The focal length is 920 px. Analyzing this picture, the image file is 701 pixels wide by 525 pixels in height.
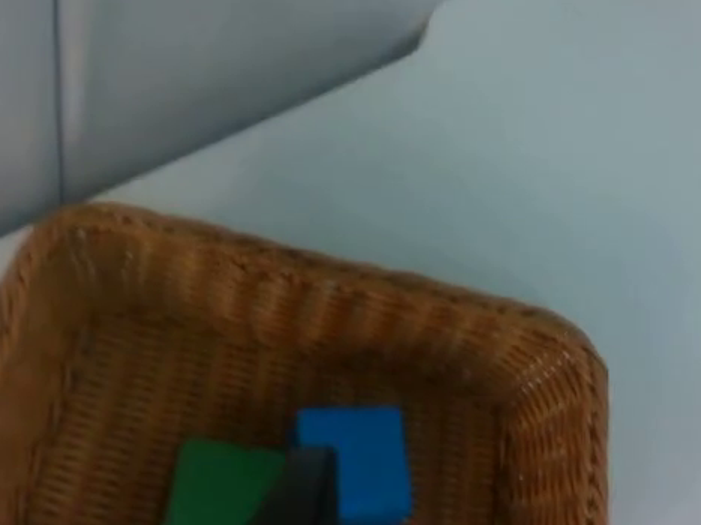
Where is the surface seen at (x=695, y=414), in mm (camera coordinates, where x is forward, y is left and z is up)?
(550, -205, -91)

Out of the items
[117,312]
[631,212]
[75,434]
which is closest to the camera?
[75,434]

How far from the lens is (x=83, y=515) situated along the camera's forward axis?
42.8 cm

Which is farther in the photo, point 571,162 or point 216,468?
point 571,162

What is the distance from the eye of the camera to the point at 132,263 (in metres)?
0.46

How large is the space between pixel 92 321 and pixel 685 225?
388 millimetres

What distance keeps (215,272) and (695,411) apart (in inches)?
11.81

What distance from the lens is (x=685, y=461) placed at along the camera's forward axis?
53.3 cm

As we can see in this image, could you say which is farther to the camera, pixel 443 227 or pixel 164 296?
pixel 443 227

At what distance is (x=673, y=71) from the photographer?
2.246 ft

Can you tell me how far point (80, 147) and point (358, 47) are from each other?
0.691 ft

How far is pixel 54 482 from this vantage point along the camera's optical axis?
43.2 centimetres

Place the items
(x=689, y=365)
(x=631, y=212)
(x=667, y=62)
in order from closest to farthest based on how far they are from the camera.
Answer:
(x=689, y=365), (x=631, y=212), (x=667, y=62)

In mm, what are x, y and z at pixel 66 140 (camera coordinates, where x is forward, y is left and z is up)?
(504, 154, 66)

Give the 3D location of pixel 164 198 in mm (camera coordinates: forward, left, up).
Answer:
(527, 106, 36)

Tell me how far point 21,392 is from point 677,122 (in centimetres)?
48.1

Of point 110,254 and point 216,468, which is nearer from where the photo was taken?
point 216,468

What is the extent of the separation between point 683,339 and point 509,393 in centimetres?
14.4

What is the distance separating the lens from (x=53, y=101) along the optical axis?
46.7cm

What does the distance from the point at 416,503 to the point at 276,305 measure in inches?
4.86

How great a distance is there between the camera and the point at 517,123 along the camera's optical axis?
24.52 inches

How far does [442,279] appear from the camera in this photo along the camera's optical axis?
1.802 feet

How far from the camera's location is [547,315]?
0.47 metres
